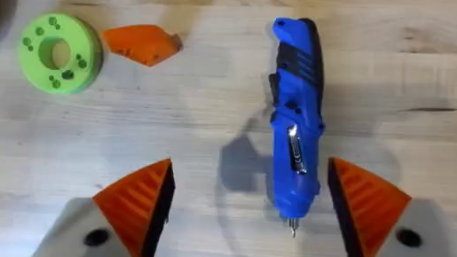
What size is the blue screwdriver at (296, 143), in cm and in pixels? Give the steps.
Real size ~ 22.1 cm
Edges: (295, 19), (298, 226)
Size in pixels = sqrt((298 - 295)**2 + (226 - 19)**2) = 207 px
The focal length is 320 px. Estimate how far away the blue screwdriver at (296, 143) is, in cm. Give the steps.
Depth = focal length * real size / size in pixels = 320 * 22.1 / 207 = 34.2 cm
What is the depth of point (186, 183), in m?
0.379
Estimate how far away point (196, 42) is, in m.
0.364
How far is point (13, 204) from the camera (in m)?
0.404
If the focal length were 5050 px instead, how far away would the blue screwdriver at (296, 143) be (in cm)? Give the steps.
Depth = focal length * real size / size in pixels = 5050 * 22.1 / 207 = 539.2 cm
